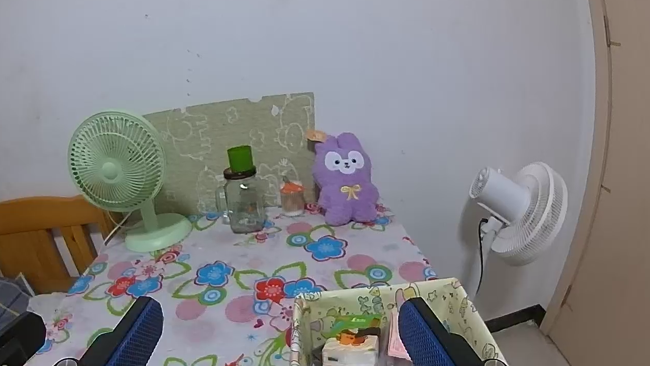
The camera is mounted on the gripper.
### To get the green cap at column 241, row 159 sliding away from the purple plush rabbit, which side of it do I hit, right or left, camera view?
right

### If the white floor fan at column 519, row 211 tows the purple plush rabbit behind it, which way is the pair heading in the image, left or right?
right

### Which way do you tap the white floor fan at column 519, row 211, left or right in this view, to open the gap between it and the green desk fan at column 117, row 175?
right

